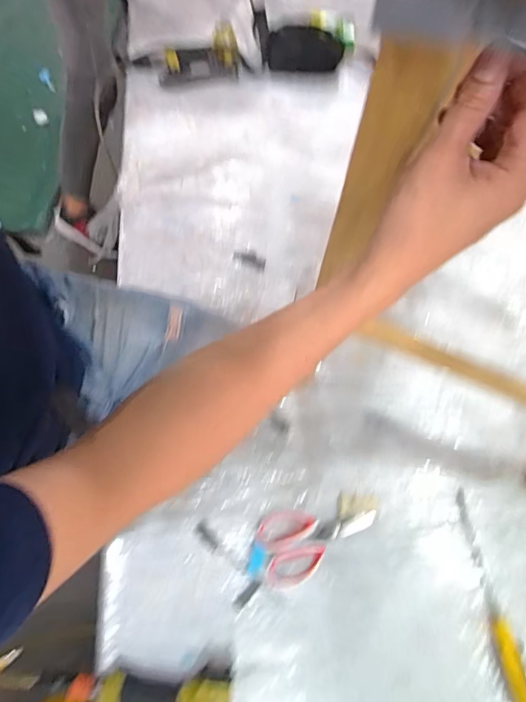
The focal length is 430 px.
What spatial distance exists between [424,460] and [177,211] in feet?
2.219

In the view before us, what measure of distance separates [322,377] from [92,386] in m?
0.393

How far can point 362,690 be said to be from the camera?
0.590 metres

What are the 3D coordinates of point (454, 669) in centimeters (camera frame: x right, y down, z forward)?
(27.8, 46.1, 60.2)

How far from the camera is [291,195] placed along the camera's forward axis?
2.969 ft

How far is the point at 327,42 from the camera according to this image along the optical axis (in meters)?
1.015

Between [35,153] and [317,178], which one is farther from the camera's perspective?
[35,153]

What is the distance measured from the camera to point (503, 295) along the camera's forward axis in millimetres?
827

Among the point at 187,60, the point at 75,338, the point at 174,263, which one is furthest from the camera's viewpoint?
the point at 187,60

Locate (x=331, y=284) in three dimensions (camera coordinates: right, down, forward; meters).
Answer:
(0.046, -0.044, 0.282)

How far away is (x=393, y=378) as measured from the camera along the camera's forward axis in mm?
743

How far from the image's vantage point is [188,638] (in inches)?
23.69

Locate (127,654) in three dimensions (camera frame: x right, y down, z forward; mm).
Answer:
(-192, 429, 594)

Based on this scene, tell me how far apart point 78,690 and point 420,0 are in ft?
2.546

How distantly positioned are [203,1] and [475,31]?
121.3 cm

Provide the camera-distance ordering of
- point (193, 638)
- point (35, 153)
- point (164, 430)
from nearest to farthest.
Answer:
point (164, 430) → point (193, 638) → point (35, 153)

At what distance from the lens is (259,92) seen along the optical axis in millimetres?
1016

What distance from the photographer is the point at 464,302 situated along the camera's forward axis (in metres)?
0.819

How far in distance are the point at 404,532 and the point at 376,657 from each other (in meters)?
0.181

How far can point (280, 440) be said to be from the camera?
71.5 centimetres

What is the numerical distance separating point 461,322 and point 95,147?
46.65 inches

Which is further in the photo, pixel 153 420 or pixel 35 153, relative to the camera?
pixel 35 153

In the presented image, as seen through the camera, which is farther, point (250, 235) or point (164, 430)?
point (250, 235)
